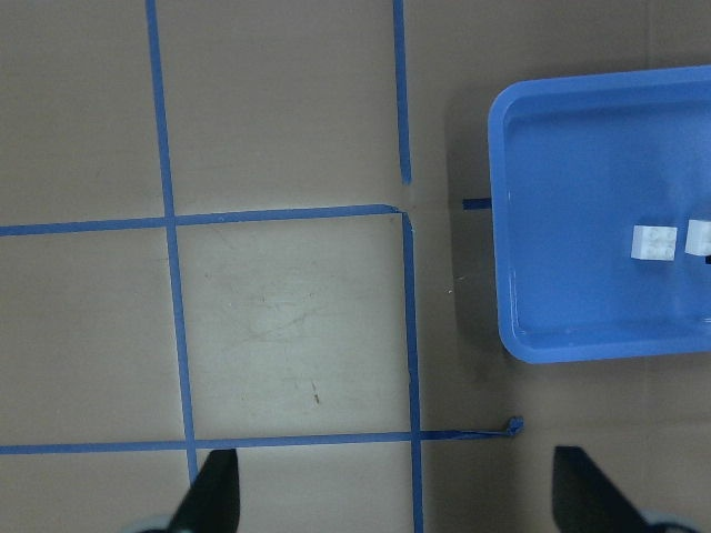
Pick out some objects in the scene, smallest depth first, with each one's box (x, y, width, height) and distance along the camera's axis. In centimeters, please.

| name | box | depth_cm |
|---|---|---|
| white cube | [631, 225, 47, 36] | 49.4 |
| blue plastic tray | [489, 67, 222, 296] | 50.7 |

